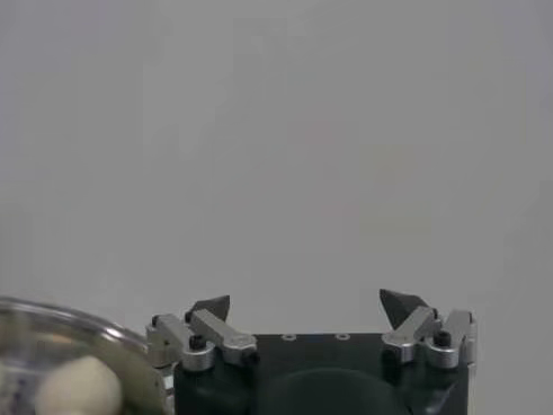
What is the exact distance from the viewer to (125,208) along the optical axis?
0.719 meters

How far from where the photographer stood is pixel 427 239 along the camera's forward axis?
48.9 cm

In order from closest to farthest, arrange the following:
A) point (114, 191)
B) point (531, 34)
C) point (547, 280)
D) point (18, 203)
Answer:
1. point (547, 280)
2. point (531, 34)
3. point (114, 191)
4. point (18, 203)

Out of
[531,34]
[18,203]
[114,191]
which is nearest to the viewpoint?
[531,34]

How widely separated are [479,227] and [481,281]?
0.225 feet

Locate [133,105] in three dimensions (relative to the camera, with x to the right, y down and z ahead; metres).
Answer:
(-0.290, -0.207, 0.768)

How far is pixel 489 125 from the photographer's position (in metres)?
0.479

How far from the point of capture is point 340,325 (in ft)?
1.708

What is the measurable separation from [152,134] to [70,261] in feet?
0.968

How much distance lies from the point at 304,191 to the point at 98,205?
427mm

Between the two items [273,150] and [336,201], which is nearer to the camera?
[336,201]

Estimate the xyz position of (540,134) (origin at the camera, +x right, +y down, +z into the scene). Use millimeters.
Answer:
(333, -92, 454)

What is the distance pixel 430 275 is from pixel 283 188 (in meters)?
0.259

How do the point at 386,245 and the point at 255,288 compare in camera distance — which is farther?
the point at 255,288

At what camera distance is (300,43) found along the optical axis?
0.636 metres

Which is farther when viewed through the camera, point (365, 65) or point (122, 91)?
point (122, 91)

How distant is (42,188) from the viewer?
80.3 cm

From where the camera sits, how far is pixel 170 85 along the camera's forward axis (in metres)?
0.744

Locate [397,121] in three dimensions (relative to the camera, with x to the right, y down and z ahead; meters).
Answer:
(0.175, -0.124, 0.532)

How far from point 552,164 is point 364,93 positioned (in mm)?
267

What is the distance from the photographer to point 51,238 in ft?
2.510

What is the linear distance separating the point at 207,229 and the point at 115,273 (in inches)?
8.01

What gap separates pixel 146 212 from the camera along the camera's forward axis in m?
0.700
